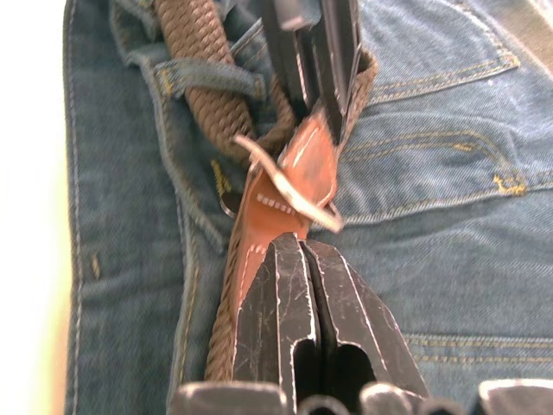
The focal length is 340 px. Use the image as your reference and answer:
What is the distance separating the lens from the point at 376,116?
18.8 centimetres

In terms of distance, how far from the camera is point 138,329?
12.3cm

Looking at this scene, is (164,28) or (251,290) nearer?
(251,290)

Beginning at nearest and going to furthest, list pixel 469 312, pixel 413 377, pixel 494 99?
pixel 413 377, pixel 469 312, pixel 494 99

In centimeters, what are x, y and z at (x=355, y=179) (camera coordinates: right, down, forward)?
(3.9, -1.4, 16.9)

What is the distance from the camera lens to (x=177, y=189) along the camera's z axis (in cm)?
14.7

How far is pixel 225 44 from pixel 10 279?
136 millimetres

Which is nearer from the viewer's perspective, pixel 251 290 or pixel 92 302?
pixel 251 290

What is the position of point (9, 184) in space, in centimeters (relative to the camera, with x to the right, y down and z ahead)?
(-10.7, -0.9, 13.3)

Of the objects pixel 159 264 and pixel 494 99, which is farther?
pixel 494 99

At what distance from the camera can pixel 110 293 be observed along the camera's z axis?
0.126 m

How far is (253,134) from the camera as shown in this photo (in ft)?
0.523

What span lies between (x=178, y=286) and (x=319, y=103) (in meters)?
0.097

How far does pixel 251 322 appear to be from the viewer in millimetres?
64

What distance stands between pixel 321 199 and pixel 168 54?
10.8cm

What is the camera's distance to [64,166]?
140 millimetres

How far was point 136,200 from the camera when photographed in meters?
0.142

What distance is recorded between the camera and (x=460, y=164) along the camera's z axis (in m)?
0.181

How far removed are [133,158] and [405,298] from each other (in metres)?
0.135

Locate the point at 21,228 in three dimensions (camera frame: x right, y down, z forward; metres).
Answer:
(-0.098, 0.008, 0.128)

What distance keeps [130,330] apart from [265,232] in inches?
2.39

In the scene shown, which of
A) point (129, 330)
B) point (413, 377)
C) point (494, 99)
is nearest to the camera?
point (413, 377)

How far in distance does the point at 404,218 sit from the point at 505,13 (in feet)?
0.662
